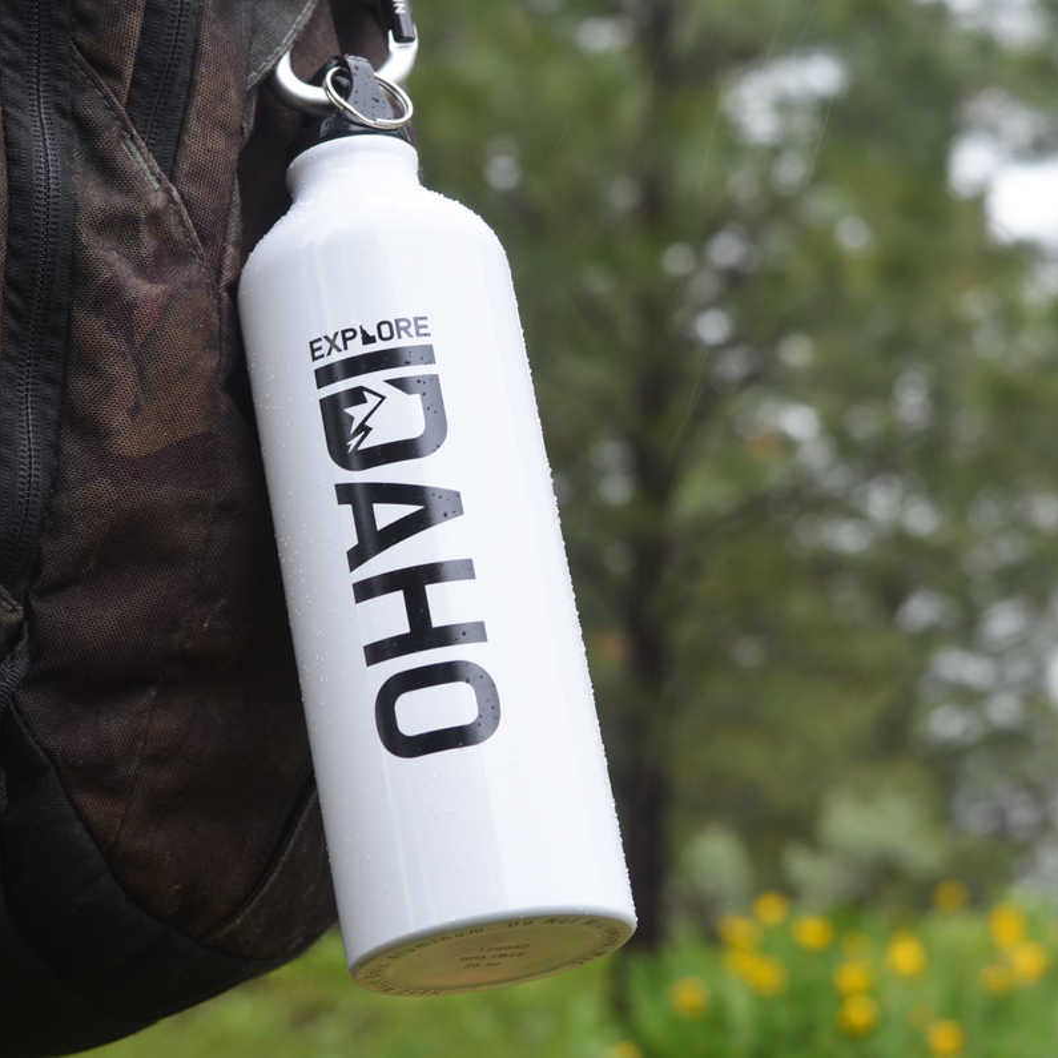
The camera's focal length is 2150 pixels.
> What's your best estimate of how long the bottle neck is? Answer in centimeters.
3.5cm
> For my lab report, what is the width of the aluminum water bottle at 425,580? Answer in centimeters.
6.9cm
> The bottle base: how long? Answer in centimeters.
7.3cm
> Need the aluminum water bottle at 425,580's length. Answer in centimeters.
23.5cm
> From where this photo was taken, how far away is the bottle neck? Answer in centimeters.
57.4cm
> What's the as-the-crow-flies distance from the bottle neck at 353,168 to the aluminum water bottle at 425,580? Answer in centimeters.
11.6cm
